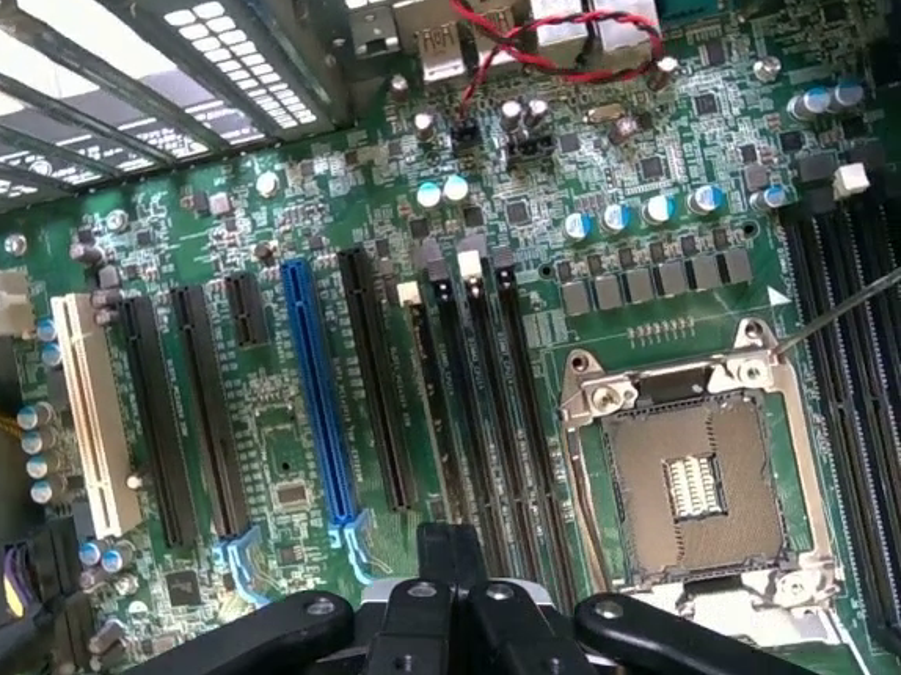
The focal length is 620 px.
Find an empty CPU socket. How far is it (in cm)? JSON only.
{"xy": [688, 484], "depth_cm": 20.3}
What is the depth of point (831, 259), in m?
0.193
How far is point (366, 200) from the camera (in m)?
0.217
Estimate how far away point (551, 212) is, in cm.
20.9
